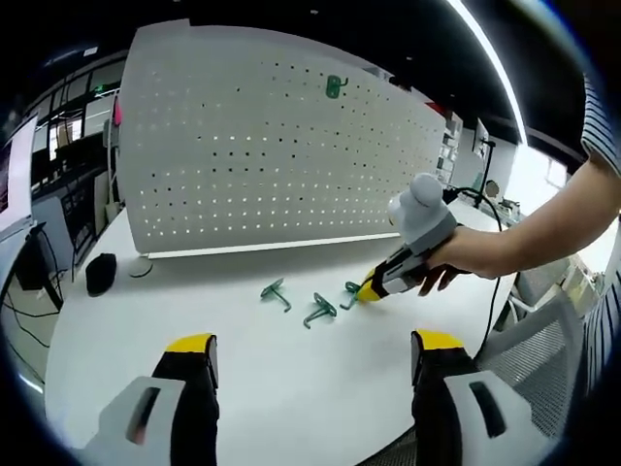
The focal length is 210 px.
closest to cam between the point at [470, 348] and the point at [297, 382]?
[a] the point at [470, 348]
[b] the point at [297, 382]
[b]
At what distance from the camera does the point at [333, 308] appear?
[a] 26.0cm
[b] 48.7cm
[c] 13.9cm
[a]
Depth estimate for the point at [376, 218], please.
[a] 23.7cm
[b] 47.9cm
[b]
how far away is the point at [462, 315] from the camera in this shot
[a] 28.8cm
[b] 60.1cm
[a]
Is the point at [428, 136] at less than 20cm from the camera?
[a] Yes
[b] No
[b]
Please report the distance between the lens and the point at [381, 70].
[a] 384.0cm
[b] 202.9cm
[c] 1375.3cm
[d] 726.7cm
[b]
